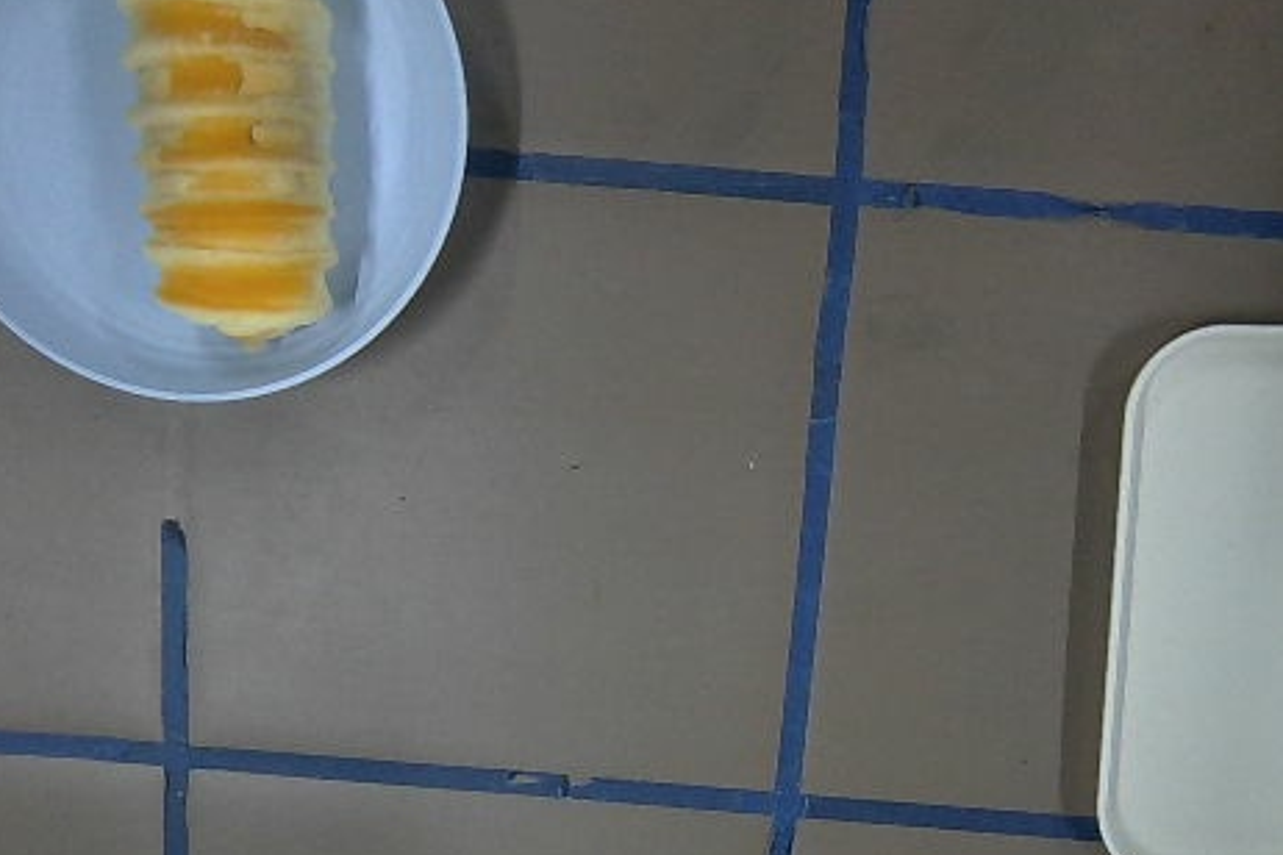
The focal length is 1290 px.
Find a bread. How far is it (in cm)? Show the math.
Position in the image: (229, 54)
Edges: (133, 124), (327, 112)
Size in pixels = √((327 - 133)² + (124 - 112)²) = 194 px
Physical size ≈ 6.2 cm
Depth = focal length × physical size / size in pixels = 1290 × 6.2 / 194 = 41.2 cm
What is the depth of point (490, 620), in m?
0.502
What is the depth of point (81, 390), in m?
0.490
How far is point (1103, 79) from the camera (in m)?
0.463
